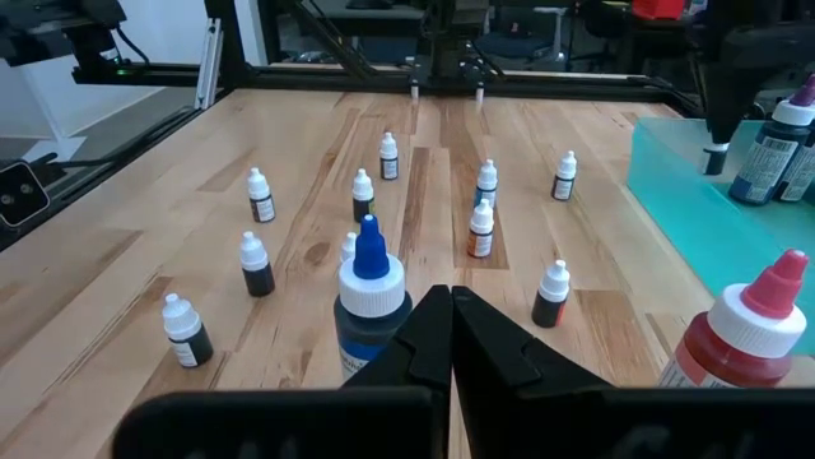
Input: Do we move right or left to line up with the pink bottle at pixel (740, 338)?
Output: right
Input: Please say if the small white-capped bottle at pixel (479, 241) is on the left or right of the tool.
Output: right
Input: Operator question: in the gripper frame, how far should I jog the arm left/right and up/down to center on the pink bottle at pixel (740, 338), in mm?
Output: 113 to the right and 36 down
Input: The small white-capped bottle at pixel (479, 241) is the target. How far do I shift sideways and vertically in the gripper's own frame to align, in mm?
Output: 40 to the right and 66 down
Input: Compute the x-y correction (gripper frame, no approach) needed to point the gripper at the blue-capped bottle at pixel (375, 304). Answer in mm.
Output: 27 to the left and 30 down
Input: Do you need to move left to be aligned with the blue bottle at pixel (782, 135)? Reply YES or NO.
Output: NO
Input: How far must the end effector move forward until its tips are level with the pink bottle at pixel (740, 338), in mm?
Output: 35
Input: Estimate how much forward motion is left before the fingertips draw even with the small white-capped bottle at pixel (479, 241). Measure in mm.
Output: 206
